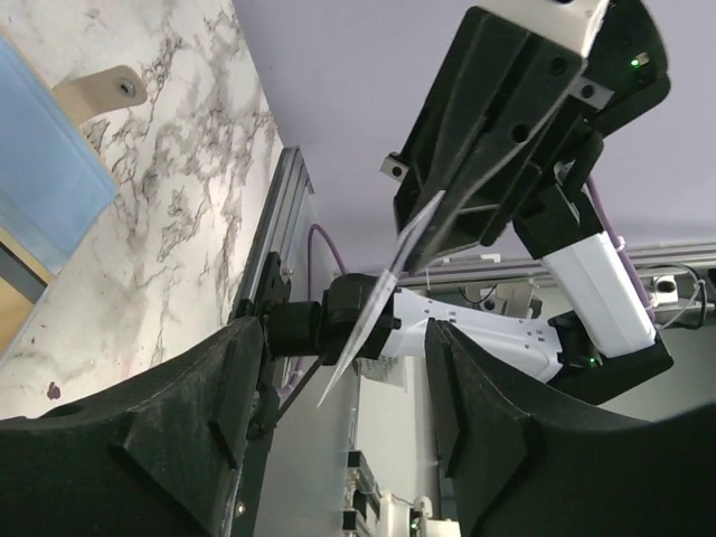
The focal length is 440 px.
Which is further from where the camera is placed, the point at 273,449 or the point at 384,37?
the point at 384,37

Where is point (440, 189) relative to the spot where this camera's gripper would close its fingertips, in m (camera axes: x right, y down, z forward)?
(0.040, -0.055, 0.038)

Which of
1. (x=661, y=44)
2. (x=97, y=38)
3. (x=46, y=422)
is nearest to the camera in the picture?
(x=46, y=422)

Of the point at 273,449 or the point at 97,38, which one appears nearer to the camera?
the point at 97,38

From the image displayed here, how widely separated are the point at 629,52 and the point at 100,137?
1.062 ft

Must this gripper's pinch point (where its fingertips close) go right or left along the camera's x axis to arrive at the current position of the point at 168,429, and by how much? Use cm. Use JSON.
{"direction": "left", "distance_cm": 2.7}

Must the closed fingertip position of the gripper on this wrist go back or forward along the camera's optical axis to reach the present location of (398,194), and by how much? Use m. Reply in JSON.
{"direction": "forward", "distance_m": 0.095}

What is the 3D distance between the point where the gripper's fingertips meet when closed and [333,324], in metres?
0.30

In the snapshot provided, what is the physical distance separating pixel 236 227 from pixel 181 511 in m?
0.41

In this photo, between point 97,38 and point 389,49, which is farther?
point 389,49

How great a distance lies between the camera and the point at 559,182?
303 millimetres

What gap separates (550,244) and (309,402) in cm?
44.7

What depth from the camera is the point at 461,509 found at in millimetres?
96

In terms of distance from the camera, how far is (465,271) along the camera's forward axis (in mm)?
843

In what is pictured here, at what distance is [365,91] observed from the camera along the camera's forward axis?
0.60m

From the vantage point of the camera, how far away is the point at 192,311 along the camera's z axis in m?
0.37

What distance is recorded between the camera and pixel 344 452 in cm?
85.4

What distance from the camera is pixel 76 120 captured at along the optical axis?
250 millimetres

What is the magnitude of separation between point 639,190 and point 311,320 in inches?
22.52

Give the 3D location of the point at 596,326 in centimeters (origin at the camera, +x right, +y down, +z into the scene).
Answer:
(22.7, 5.0, 42.0)

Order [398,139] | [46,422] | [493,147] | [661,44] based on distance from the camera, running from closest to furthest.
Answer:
[46,422] < [493,147] < [661,44] < [398,139]

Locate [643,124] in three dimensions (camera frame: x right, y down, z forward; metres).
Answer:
(0.396, -0.210, 0.609)

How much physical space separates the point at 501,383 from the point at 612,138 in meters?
0.67

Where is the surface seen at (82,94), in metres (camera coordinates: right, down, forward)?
(-0.162, -0.104, 0.251)

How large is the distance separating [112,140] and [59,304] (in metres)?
0.12

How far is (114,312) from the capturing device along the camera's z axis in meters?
0.28

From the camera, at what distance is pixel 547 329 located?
48.4 centimetres
